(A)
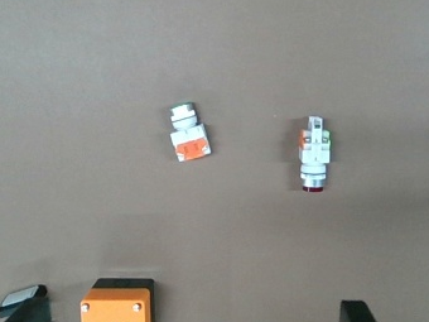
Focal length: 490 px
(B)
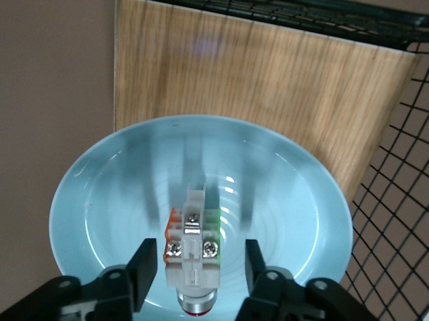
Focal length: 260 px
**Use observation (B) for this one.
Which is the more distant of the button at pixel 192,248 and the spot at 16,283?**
the spot at 16,283

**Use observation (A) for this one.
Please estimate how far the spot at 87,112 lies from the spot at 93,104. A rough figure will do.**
It's about 12 mm.

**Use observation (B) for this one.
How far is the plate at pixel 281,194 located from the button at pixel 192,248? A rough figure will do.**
My estimate is 63 mm.

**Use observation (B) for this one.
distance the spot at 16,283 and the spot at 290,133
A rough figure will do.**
The distance is about 521 mm.

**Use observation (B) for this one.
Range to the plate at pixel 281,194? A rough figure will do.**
Roughly 159 mm from the viewpoint.

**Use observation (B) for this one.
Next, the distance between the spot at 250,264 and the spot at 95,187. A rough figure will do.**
Around 100 mm.

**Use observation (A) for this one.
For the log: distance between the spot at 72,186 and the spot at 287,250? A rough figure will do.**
About 268 mm apart.

